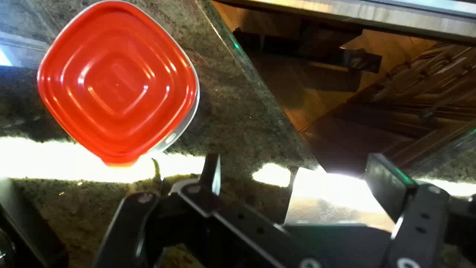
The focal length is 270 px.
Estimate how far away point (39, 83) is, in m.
0.30
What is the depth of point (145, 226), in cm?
9.4
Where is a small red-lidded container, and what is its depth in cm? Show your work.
Position in the image: (116, 82)
Opposite edges: (63, 29), (175, 140)
Span in the image = sqrt((175 - 63)**2 + (140 - 29)**2) = 158 px
Real span ~ 16.8 cm
Depth = focal length * real span / span in the image = 270 * 16.8 / 158 = 28.7 cm
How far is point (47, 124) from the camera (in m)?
0.41
